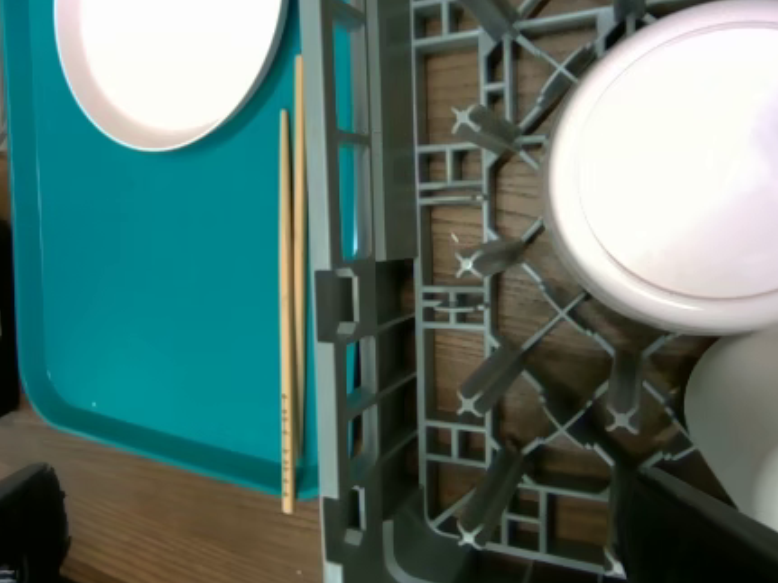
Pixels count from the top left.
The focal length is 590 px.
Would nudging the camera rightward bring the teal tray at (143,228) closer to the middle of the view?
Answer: No.
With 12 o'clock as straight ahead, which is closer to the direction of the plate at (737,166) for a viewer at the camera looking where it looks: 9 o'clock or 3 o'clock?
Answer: 3 o'clock.
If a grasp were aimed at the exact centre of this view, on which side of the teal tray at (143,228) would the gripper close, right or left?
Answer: Right.
